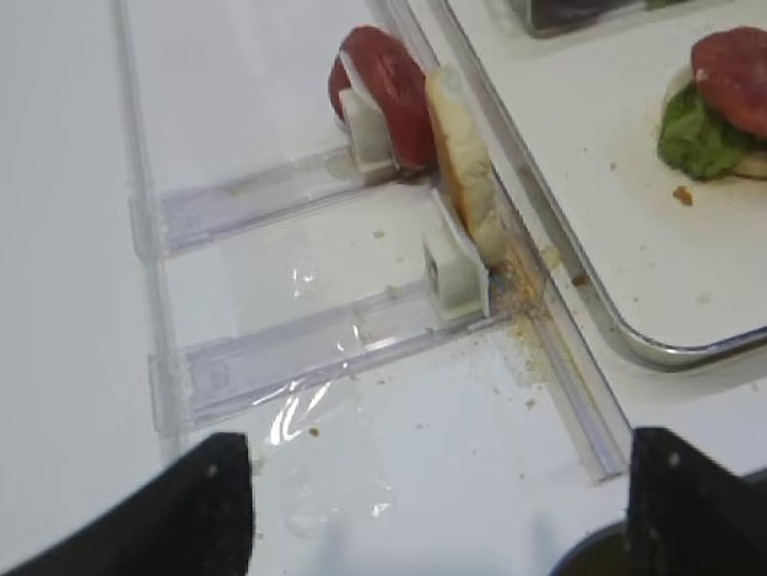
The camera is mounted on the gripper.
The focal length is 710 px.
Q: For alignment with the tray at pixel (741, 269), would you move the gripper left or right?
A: Right.
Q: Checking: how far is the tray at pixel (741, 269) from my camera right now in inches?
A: About 12.9 in.
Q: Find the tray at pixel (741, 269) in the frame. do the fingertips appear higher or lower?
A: Lower.
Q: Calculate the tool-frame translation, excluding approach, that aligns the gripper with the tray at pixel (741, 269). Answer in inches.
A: Right by 5.6 in / down by 1.2 in.
